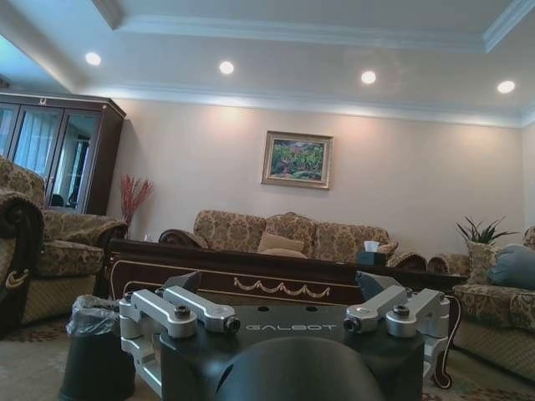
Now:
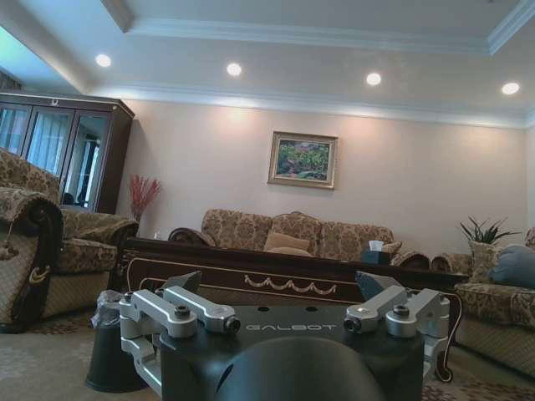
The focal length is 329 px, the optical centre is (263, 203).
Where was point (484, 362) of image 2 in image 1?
[483, 366]
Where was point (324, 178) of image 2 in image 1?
[319, 178]
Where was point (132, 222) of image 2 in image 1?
[120, 224]
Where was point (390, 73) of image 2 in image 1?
[386, 71]
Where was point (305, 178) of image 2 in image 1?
[299, 178]
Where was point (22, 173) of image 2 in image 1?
[4, 172]
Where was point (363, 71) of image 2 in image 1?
[358, 69]
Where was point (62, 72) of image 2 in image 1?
[51, 71]
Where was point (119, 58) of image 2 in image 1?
[109, 57]
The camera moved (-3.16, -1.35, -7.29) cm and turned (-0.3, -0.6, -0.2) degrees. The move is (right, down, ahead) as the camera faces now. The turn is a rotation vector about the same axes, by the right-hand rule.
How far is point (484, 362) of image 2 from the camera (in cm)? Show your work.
Same point in image 1: (483, 366)
Lens distortion: small
Without the rotation = (483, 366) rotated by (0.3, 0.6, 0.2) degrees = (487, 366)
Parallax in y = 366 - 362 = 4 px, too small to triangulate
Estimated depth ≈ 195.5 cm
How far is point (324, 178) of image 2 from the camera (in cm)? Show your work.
Same point in image 1: (319, 178)
Lens distortion: small
Without the rotation = (319, 178) rotated by (0.3, 0.6, 0.2) degrees = (323, 176)
Parallax in y = 176 - 178 = -2 px, too small to triangulate
Estimated depth ≈ 393.4 cm
